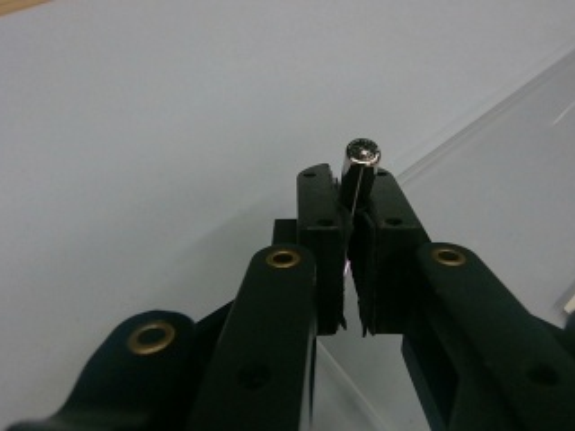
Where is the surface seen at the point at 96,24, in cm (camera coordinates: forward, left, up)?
(17.6, 8.3, 8.3)

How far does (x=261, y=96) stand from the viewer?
6.54 inches

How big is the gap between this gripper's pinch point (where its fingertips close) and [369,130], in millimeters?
68

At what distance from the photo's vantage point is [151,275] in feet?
0.424

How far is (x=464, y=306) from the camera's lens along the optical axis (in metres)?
0.061

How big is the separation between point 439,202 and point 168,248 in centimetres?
10.2

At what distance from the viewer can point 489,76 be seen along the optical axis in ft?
0.607

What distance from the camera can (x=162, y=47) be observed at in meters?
0.173

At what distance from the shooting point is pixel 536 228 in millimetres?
148

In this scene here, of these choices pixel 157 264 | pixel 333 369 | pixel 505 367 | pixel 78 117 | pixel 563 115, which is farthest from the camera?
pixel 563 115

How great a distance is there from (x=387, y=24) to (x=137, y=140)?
0.133 m

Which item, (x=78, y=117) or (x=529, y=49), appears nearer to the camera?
(x=78, y=117)

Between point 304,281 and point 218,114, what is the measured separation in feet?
0.355

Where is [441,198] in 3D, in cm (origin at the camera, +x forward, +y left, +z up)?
(15.1, -6.1, 0.7)

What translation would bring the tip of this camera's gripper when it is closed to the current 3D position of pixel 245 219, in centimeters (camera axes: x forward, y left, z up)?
(3.0, 2.7, -0.6)

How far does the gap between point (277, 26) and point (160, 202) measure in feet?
0.339

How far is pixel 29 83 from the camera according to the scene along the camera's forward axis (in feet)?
0.521

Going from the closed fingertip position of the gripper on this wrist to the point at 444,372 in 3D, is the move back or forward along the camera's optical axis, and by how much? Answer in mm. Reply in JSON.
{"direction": "back", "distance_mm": 45}

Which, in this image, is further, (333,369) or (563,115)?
(563,115)

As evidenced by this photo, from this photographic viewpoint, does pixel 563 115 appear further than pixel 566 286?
Yes

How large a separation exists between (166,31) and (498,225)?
0.164m

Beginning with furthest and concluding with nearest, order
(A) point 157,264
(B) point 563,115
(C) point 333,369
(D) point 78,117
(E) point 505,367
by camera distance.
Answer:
(B) point 563,115 > (D) point 78,117 > (A) point 157,264 > (C) point 333,369 > (E) point 505,367

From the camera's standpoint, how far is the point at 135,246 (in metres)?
0.133

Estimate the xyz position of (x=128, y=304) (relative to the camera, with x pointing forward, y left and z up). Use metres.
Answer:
(0.125, 0.049, -0.028)

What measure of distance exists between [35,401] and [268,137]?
0.113 metres

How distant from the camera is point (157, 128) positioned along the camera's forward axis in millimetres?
155

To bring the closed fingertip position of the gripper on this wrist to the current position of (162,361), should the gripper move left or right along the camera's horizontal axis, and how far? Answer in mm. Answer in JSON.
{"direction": "left", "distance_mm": 31}
